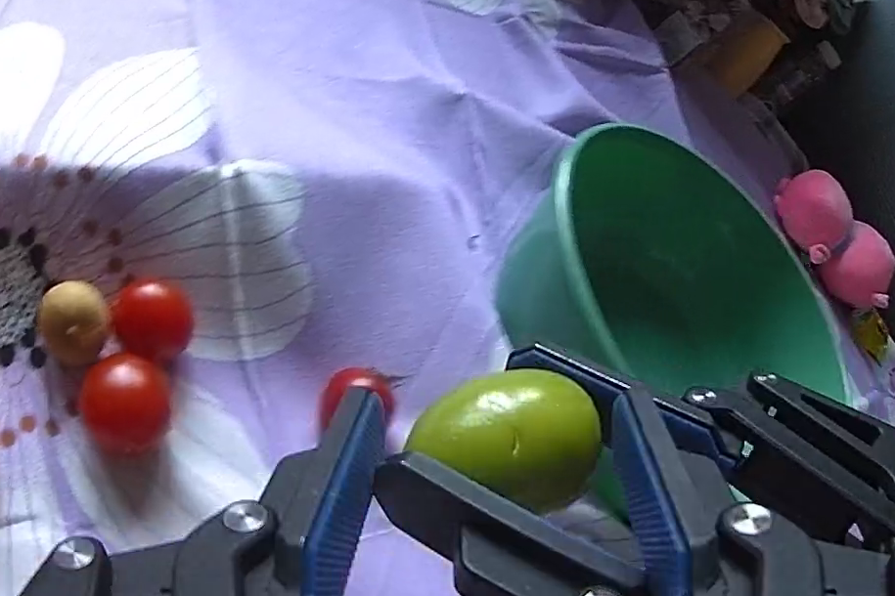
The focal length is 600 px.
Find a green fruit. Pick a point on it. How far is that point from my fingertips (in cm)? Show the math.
Where the fingertips would meet: pixel (505, 410), depth ~ 13.1 cm
Green fruit: pixel (505, 436), depth ~ 12.0 cm
Ahead = object depth - fingertip depth = 12.0 - 13.1 = -1.1 cm
Right of the fingertips ~ 0.0 cm
Down from the fingertips ~ 0.3 cm
Straight-line distance = sqrt(ahead**2 + right**2 + down**2) = sqrt((-1.1)**2 + 0.0**2 + 0.3**2) = 1.1 cm
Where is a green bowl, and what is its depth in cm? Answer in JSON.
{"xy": [681, 260], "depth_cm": 36.2}
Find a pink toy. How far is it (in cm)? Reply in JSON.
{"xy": [837, 240], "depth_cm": 59.1}
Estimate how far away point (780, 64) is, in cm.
74.0
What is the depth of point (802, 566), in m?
0.069
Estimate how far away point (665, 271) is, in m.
0.364
